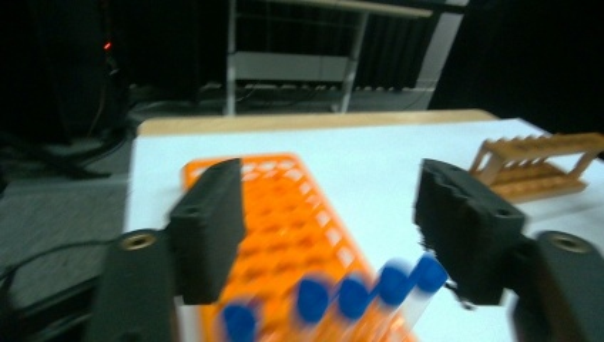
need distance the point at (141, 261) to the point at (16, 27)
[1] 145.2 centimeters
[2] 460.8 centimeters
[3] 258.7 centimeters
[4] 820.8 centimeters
[1]
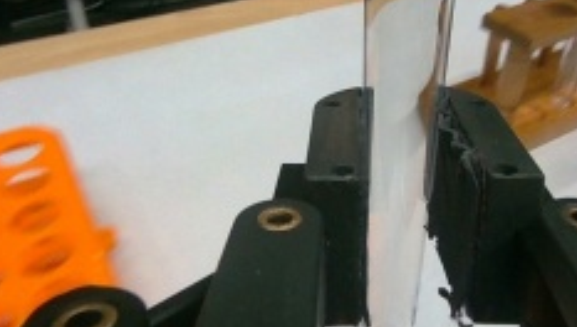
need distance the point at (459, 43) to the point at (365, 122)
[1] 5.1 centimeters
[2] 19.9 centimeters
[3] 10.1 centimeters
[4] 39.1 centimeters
[4]
